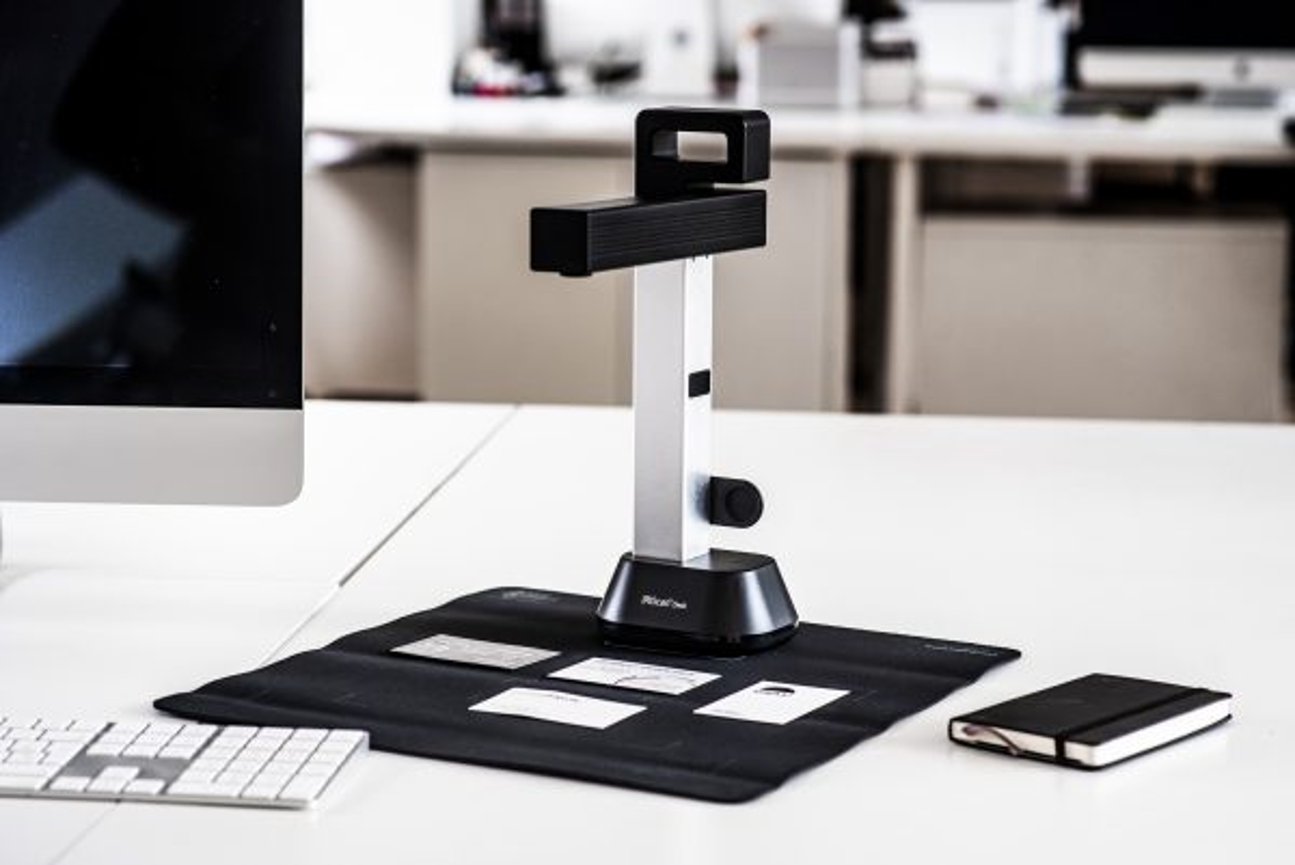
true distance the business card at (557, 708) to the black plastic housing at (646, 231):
0.25 meters
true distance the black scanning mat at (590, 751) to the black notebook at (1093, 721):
0.25 meters
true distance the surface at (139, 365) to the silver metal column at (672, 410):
0.30 meters
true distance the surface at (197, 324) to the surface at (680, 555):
0.30 meters
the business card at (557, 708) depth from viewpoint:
1.72 meters
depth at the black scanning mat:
1.65 meters
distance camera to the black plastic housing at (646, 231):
1.74 meters
